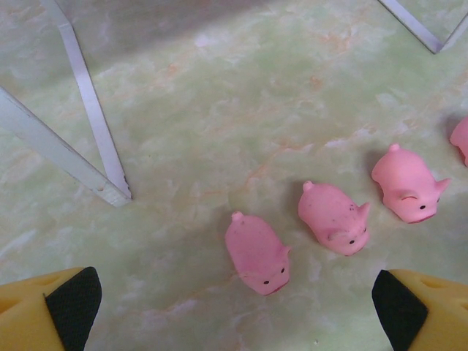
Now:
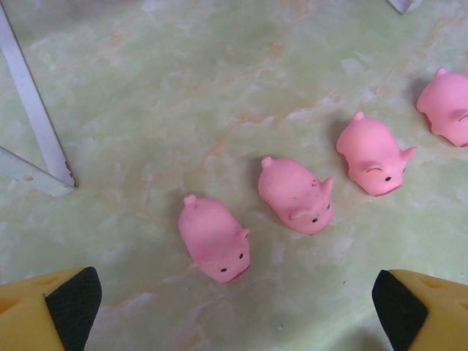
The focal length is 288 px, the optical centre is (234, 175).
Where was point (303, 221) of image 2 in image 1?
[340, 242]
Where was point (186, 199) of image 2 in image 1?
[233, 215]
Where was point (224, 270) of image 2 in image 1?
[267, 282]
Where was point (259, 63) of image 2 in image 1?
[300, 95]
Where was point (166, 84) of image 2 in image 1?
[215, 111]
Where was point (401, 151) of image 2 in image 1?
[435, 181]
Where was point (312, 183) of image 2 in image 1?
[350, 207]
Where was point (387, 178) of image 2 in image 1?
[422, 207]
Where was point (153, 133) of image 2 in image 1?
[202, 154]
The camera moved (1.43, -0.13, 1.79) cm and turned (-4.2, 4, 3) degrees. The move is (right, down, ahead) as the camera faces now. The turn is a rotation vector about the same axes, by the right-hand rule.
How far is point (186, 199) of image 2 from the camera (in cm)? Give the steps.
Match in image 1: (233, 215)
Lens distortion: small
Corrected for the turn = (233, 215) rotated by (4.2, -4, -3) degrees = (214, 194)
Parallax in x = 214 - 186 = 28 px
Pixels from centre = 214 - 234 = -20 px
Depth = (focal length * move right - pixels from centre * move ahead) / parallax = (288 * 1.43 - (-20) * 1.79) / 28 = (411.84 - (-35.8)) / 28 = 447.64 / 28 = 16.0 cm
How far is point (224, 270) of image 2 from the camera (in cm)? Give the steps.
Match in image 1: (267, 282)
Lens distortion: small
Corrected for the turn = (267, 282) rotated by (4.2, -4, -3) degrees = (251, 257)
Parallax in x = 251 - 224 = 27 px
Pixels from centre = 251 - 234 = 17 px
Depth = (focal length * move right - pixels from centre * move ahead) / parallax = (288 * 1.43 - 17 * 1.79) / 27 = (411.84 - 30.43) / 27 = 381.41 / 27 = 14.1 cm
